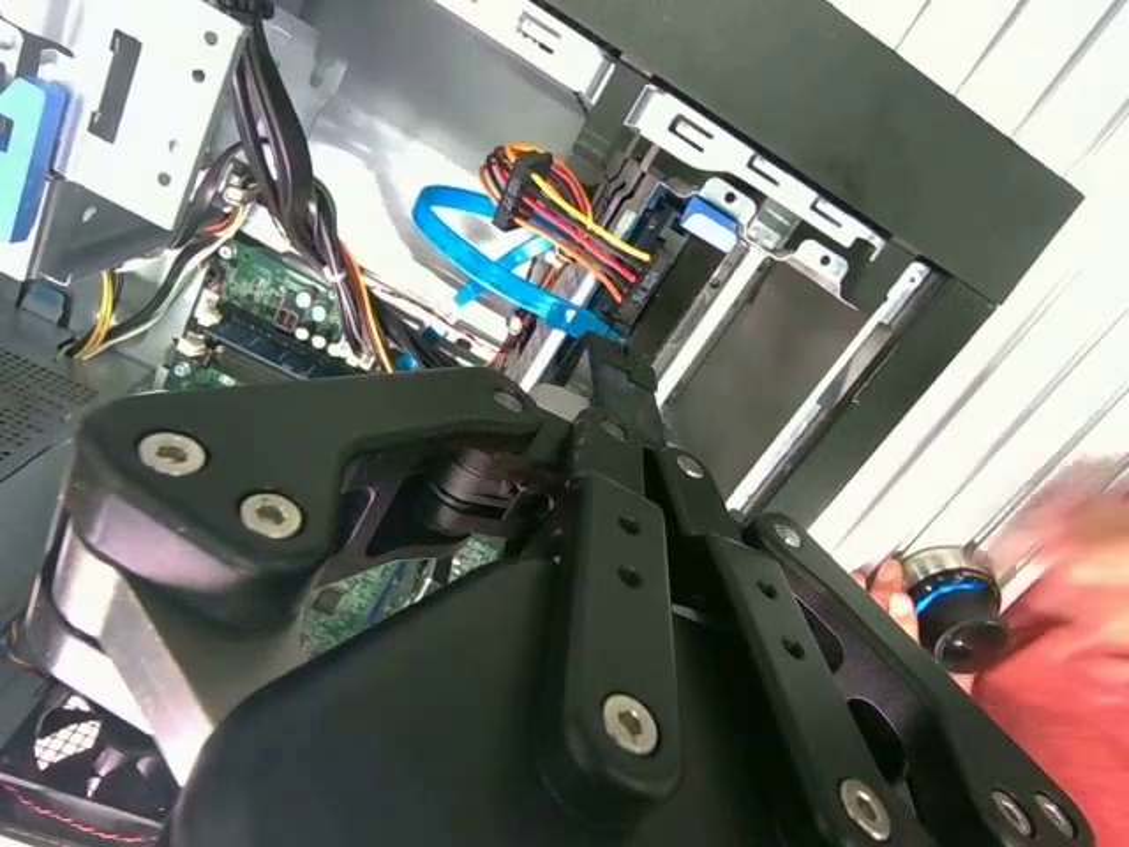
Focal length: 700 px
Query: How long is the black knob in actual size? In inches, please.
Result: My estimate is 3.1 inches.
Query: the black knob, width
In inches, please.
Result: Around 2.0 inches across.
